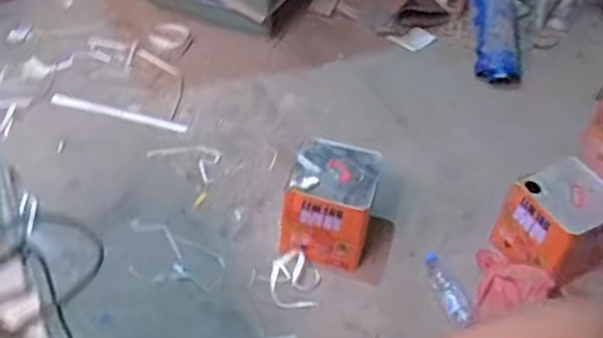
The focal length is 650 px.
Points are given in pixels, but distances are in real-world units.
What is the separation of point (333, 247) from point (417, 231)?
278 millimetres

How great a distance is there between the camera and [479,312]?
1657 mm

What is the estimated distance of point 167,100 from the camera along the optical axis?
2.28 metres

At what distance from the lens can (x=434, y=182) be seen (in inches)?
83.72

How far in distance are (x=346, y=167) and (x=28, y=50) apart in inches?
55.70

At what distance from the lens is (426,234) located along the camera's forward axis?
1.95 m

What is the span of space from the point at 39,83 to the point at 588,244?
1.83 metres

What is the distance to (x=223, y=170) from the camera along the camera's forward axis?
6.708 feet

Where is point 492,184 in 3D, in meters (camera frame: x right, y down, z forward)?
(0.620, 0.050, 2.143)

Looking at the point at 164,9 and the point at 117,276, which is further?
the point at 164,9

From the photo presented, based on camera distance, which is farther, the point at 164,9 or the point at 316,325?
the point at 164,9

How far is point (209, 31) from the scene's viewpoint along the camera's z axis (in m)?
2.59

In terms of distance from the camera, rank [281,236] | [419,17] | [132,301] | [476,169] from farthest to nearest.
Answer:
[419,17]
[476,169]
[281,236]
[132,301]

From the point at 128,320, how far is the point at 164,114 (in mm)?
840

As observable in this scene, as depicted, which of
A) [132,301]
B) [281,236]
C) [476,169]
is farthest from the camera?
[476,169]

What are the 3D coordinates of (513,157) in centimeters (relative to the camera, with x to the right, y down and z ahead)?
(76.8, -4.1, 239.9)

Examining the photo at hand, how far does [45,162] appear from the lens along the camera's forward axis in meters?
2.02

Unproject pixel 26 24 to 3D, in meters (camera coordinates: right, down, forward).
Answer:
(-1.119, -0.589, 2.609)

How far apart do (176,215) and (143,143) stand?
0.40 meters

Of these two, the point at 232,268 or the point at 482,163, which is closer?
the point at 232,268

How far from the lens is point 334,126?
2.36 meters

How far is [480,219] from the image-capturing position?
6.723 feet

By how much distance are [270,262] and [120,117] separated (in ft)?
2.65
